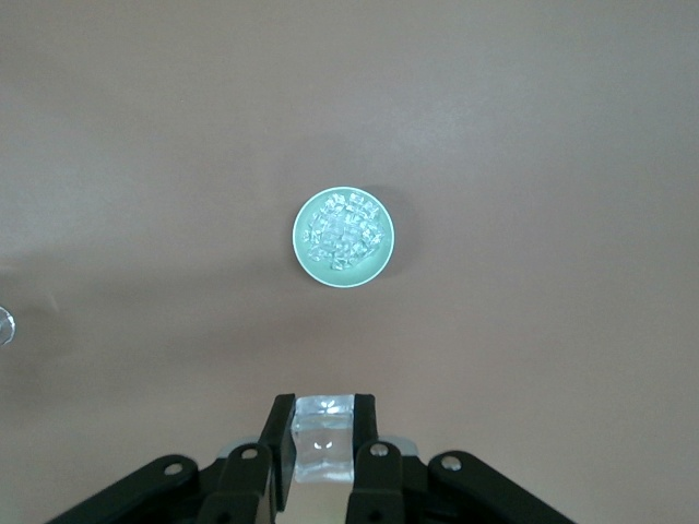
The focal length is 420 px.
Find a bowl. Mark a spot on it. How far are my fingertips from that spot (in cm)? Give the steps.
Where the fingertips would meet: pixel (324, 417), depth ≈ 16.4 cm
Bowl: pixel (300, 235), depth ≈ 58.2 cm
Forward = object depth − fingertip depth = 58.2 − 16.4 = 41.8 cm
Right of the fingertips ≈ -5.9 cm
Down from the fingertips ≈ -9.9 cm
Distance = √(forward² + right² + down²) = √(41.8² + (-5.9)² + (-9.9)²) = 43.4 cm
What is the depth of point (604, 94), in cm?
56.7
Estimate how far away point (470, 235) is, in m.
0.61
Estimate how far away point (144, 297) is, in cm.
64.0
